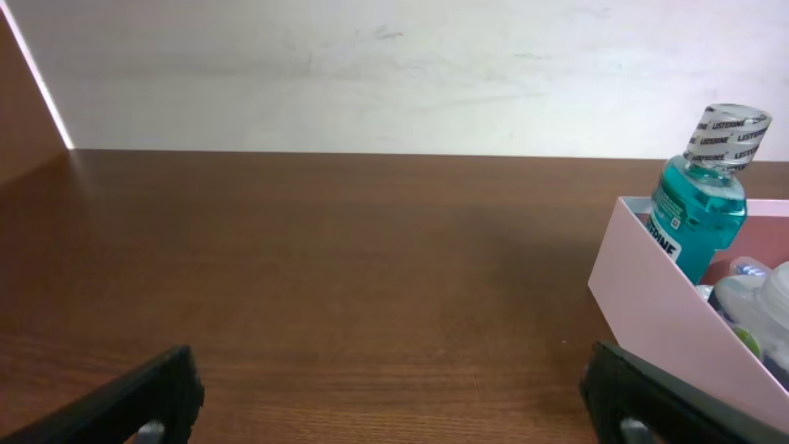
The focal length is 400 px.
the bottle at (699, 209) side relative to gripper (left/right): Right.
the bottle at (699, 209) approach-axis distance ahead of gripper: 14.8 cm.
